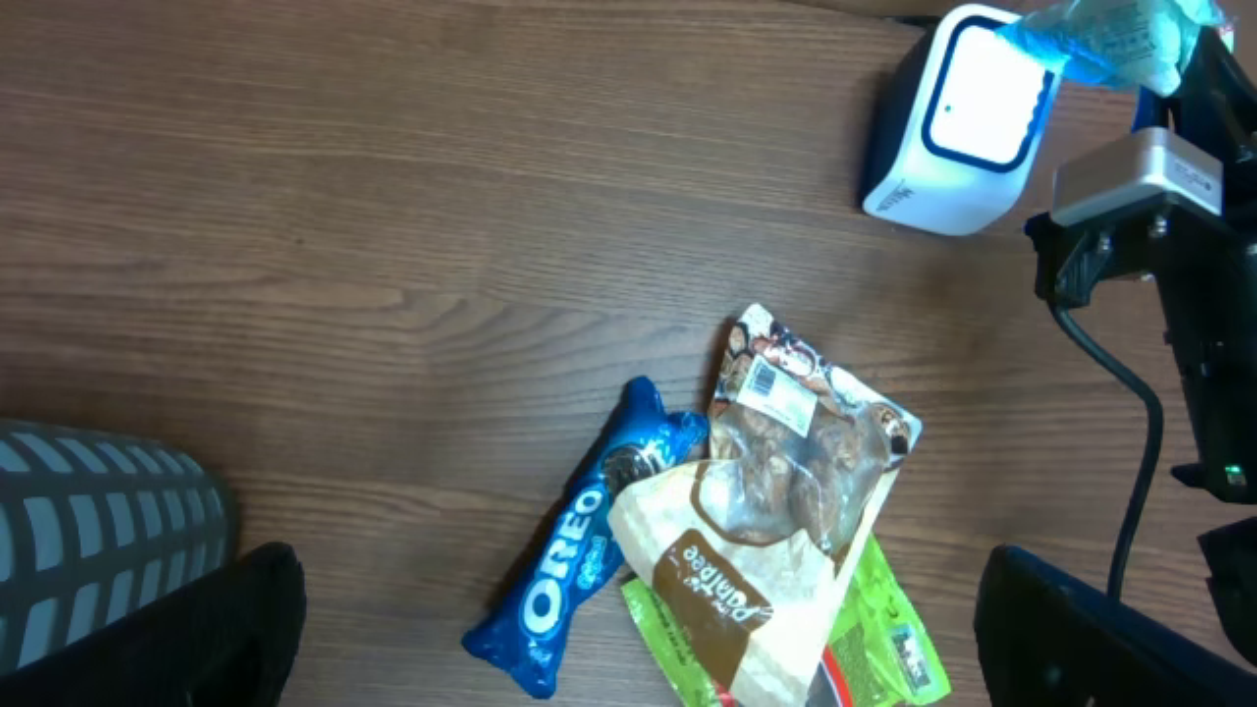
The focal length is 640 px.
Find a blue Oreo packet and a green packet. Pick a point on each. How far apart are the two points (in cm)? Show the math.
Blue Oreo packet: at (517, 639), depth ≈ 35.9 cm
Green packet: at (878, 670), depth ≈ 40.1 cm
Gap across the image ≈ 22.4 cm
Depth gap = 40.1 - 35.9 = 4.2 cm
Straight-line distance = sqrt(gap across the image^2 + depth gap^2) = sqrt(22.4^2 + 4.2^2) = 22.8 cm
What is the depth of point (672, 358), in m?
0.433
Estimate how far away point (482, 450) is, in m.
0.410
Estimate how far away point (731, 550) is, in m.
0.384
